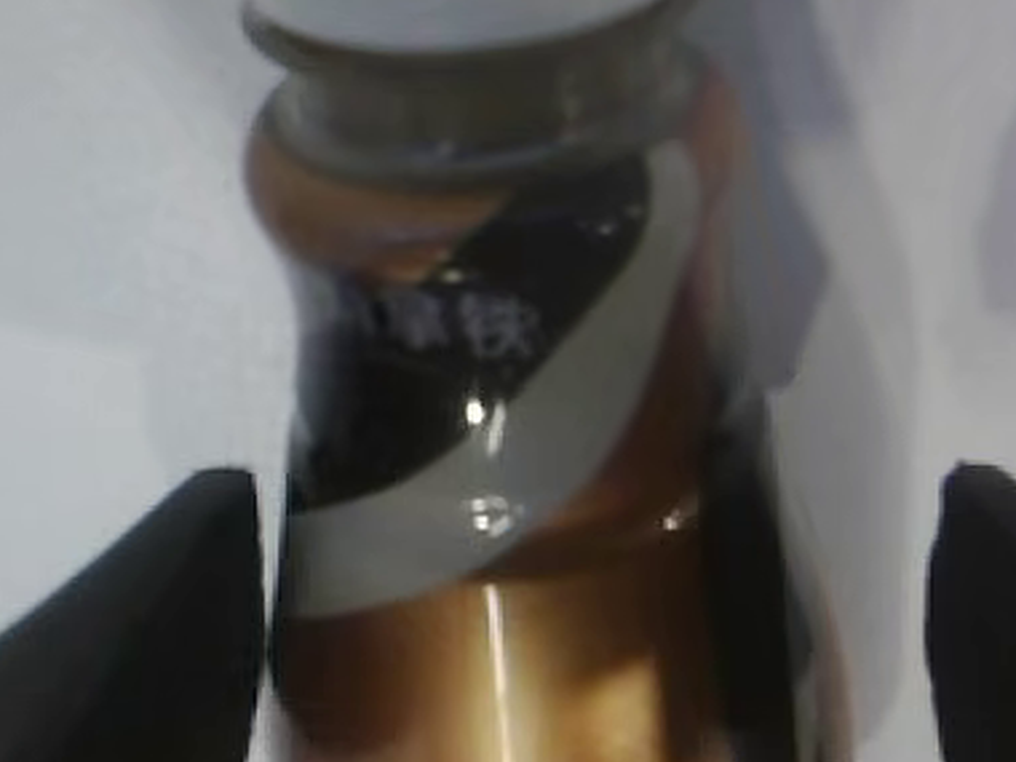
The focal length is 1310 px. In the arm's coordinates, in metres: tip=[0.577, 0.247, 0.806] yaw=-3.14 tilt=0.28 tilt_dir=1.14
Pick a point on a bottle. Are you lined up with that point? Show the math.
Bottle: at (560, 685)
Where the gripper would land: (597, 562)
Offset right in the picture ~ -0.001 m
Offset up in the picture ~ 0.008 m (measured parallel to the ground, though from here the point appears below the landing spot)
Picture right, in the arm's axes = (cos(yaw), sin(yaw)) = (cos(-3.14), sin(-3.14)) = (-1.000, -0.002)
Picture up, in the arm's axes = (-sin(yaw), cos(yaw)) = (0.002, -1.000)
Move = offset right * picture right + offset up * picture up = -0.001 * (-1.000, -0.002) + 0.008 * (0.002, -1.000) = (0.001, -0.008) m
Goal = tip + move = (0.577, 0.247) + (0.001, -0.008) = (0.578, 0.239) m
Length of the move = sqrt(0.001**2 + (-0.008)**2) = 0.008 m
Lined up (within 0.02 m)? 0.008 < 0.02, so yes
